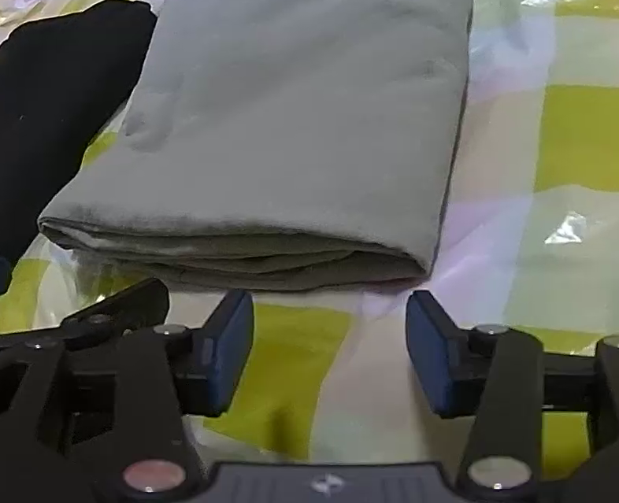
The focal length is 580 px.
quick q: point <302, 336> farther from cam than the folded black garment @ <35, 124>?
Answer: no
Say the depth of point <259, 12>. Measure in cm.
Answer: 30.4 centimetres
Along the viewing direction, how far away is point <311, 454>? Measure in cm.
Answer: 18.7 centimetres
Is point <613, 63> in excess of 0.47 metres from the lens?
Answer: no
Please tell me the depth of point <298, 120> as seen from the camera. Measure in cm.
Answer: 26.3 centimetres
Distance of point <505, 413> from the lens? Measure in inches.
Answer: 2.9 inches
